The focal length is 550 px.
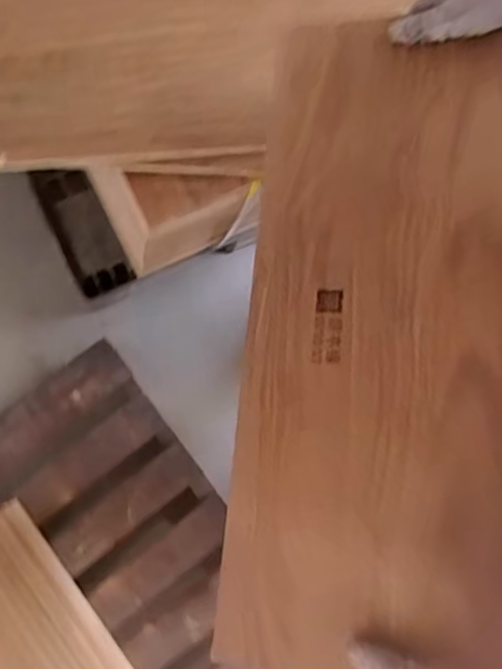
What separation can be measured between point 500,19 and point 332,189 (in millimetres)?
189

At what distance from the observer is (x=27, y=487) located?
87.8 cm

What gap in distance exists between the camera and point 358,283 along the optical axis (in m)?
0.55

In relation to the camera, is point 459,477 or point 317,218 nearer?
point 459,477

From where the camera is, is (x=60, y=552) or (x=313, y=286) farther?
(x=60, y=552)

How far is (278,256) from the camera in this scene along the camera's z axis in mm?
559

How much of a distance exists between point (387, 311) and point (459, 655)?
281mm

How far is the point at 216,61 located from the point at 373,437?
0.54 meters

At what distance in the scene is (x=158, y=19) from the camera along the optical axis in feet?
2.45

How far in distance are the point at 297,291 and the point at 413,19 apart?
0.27m

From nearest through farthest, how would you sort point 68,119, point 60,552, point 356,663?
point 356,663 → point 68,119 → point 60,552

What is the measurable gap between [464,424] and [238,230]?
0.58 m

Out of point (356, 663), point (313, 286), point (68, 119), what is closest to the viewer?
point (356, 663)

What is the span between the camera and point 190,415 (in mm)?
1168

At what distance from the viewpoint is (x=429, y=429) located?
20.44 inches

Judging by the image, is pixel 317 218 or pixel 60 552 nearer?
pixel 317 218

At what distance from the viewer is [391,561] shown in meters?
0.50

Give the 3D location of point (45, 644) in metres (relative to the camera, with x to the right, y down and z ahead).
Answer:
(-0.250, 0.374, 0.614)

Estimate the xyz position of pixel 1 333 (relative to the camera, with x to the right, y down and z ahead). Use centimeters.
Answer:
(-55.5, -0.4, 112.1)

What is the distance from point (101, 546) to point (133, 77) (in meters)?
0.75

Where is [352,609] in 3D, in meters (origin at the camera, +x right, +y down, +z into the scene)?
(0.078, 0.232, 0.491)

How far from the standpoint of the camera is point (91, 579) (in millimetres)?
906

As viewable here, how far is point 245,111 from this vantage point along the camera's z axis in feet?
2.44
